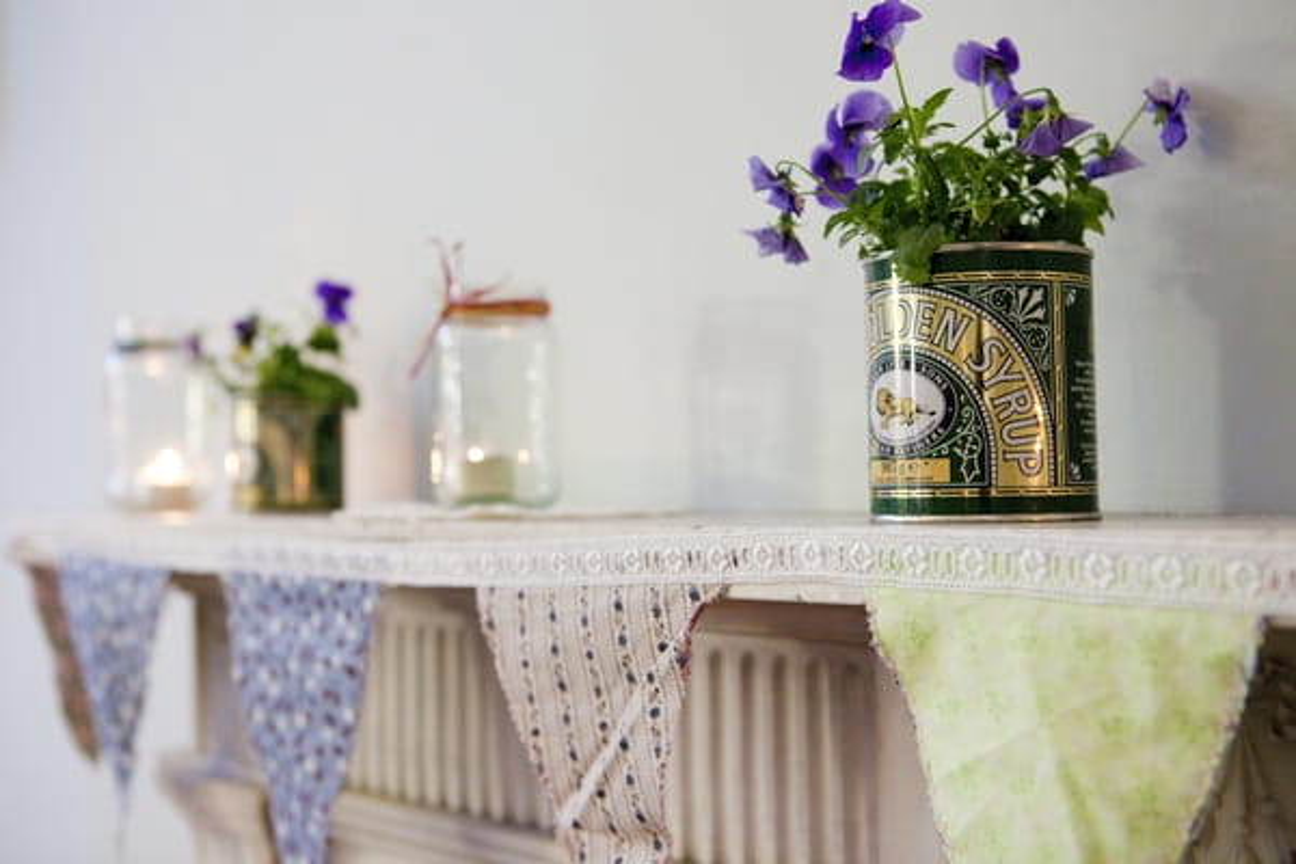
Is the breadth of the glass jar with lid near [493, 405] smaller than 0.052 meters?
nope
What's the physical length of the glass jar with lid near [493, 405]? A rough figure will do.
0.1 meters
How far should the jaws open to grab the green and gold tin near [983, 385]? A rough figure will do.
0.1 meters
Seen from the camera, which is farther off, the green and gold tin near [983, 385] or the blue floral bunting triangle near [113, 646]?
the blue floral bunting triangle
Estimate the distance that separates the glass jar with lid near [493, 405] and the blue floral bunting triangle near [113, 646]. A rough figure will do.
0.3 meters
